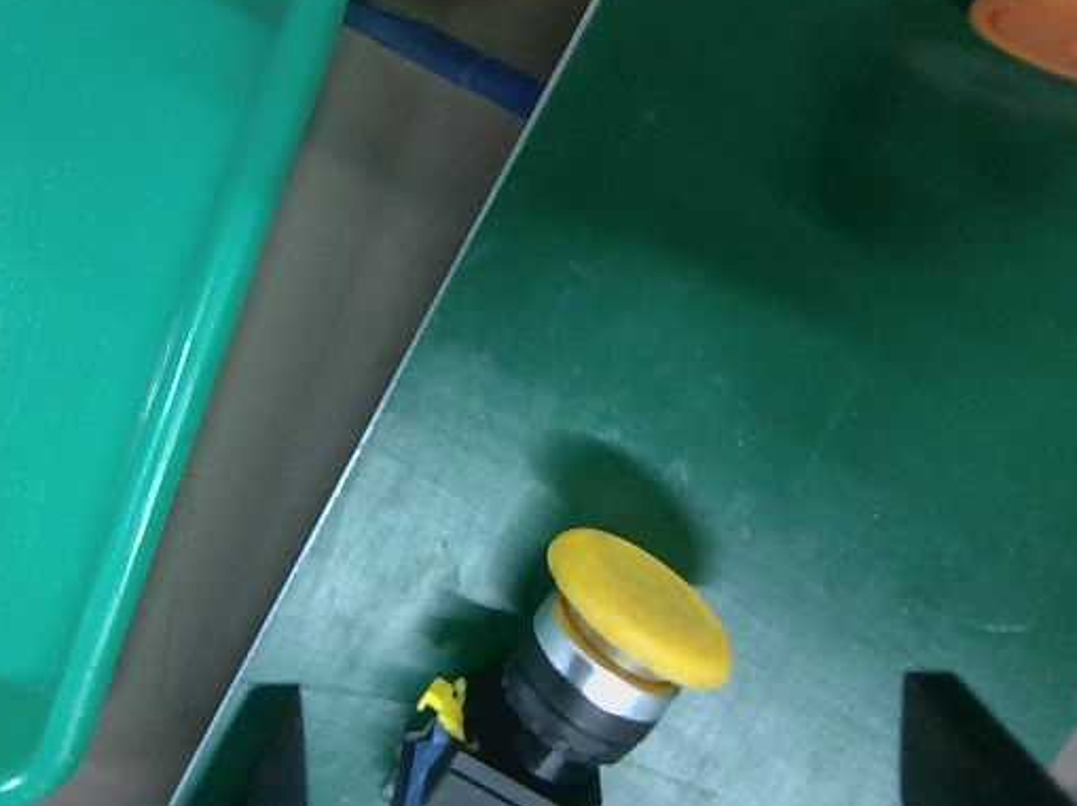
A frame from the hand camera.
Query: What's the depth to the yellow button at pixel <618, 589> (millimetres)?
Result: approximately 179 millimetres
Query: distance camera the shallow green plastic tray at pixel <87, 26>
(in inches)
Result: approximately 9.7 inches
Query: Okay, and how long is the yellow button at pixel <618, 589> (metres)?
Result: approximately 0.039 metres
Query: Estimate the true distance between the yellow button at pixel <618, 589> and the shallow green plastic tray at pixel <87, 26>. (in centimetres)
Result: approximately 18.9 centimetres
